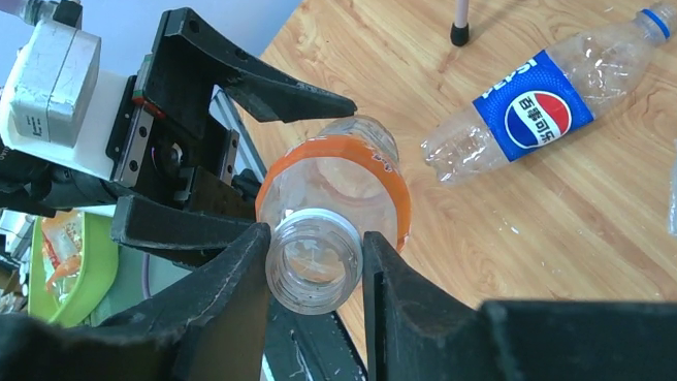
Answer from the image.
### Going straight to the orange-labelled bottle at (334, 194) from the Pepsi bottle at (581, 75), does the wrist move toward the image's left or right side?
left

### To crop this photo so the Pepsi bottle at (581, 75) is cut out but the orange-labelled bottle at (334, 194) stays in, which side should be trimmed: right or left?
right

### Ranked by vertical place in the image, with rank 1 nearest the top edge, which of the orange-labelled bottle at (334, 194) or the Pepsi bottle at (581, 75) has the lower-numbered rank?
the Pepsi bottle

### Lowering the maximum range of a depth filter until one of the Pepsi bottle at (581, 75) or the orange-labelled bottle at (334, 194) is dropped, which goes first?
the Pepsi bottle

